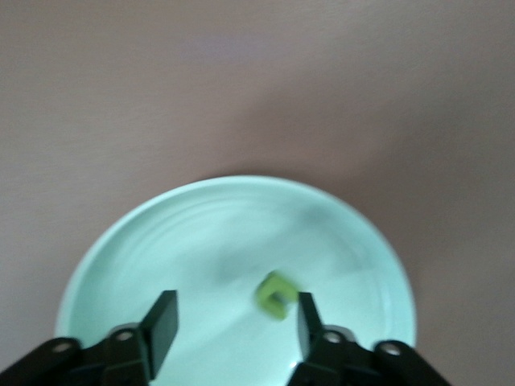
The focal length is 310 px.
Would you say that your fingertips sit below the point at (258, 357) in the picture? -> No.
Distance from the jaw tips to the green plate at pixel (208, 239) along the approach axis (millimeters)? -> 21 millimetres.
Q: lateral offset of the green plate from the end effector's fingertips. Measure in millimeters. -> Left 19 millimetres.
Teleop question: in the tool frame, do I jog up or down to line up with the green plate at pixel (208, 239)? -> Up.
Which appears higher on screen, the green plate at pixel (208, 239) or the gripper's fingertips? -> The green plate at pixel (208, 239).
